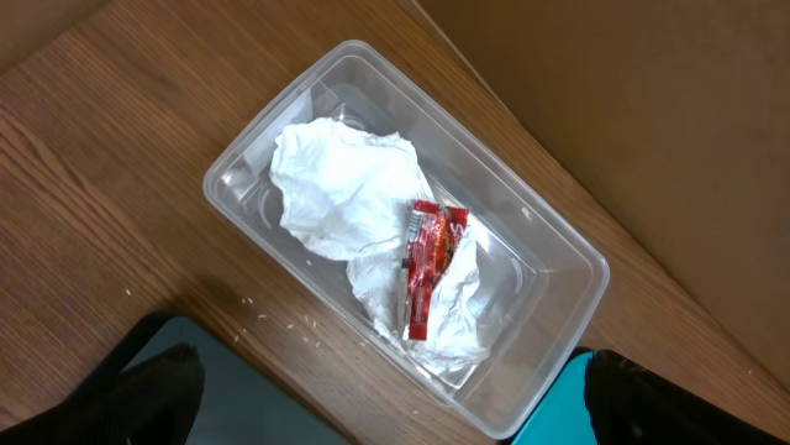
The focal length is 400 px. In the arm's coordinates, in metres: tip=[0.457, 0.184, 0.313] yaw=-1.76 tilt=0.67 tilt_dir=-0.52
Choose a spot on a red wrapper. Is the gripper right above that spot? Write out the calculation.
Red wrapper: at (437, 223)
Going straight down, the gripper lands at: (315, 309)
Error right in the picture: about 0.115 m
Error up in the picture: about 0.086 m
Picture right, in the arm's axes = (cos(yaw), sin(yaw)) = (cos(-1.76), sin(-1.76)) = (-0.188, -0.982)
Picture up, in the arm's axes = (-sin(yaw), cos(yaw)) = (0.982, -0.188)
Move = error right * picture right + error up * picture up = 0.115 * (-0.188, -0.982) + 0.086 * (0.982, -0.188) = (0.063, -0.129) m
New position = tip + move = (0.457, 0.184) + (0.063, -0.129) = (0.520, 0.055) m
Distance to move = sqrt(0.063^2 + (-0.129)^2) = 0.144 m
Lined up (within 0.02 m)? 0.144 >= 0.02, so no
